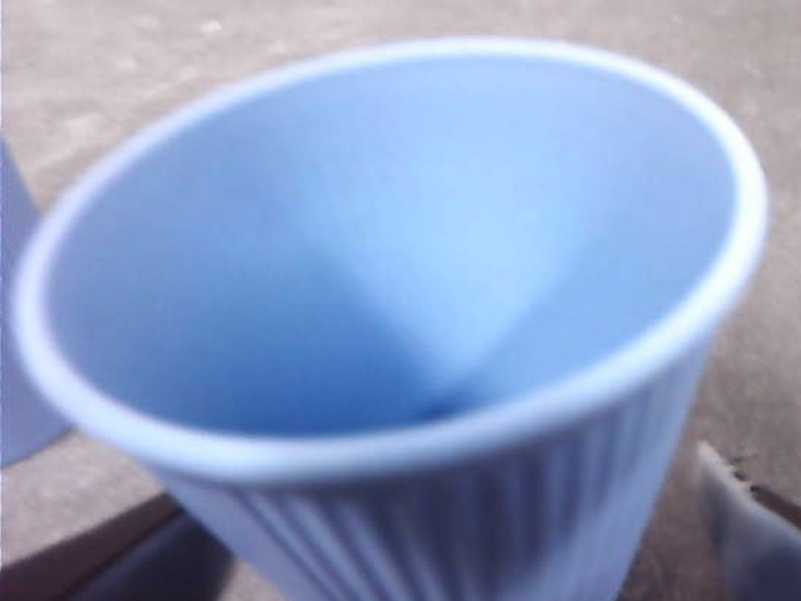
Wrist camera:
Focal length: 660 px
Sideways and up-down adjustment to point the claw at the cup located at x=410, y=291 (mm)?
14 mm to the left, then 35 mm up
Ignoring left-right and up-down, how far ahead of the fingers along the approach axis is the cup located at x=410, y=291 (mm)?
about 12 mm
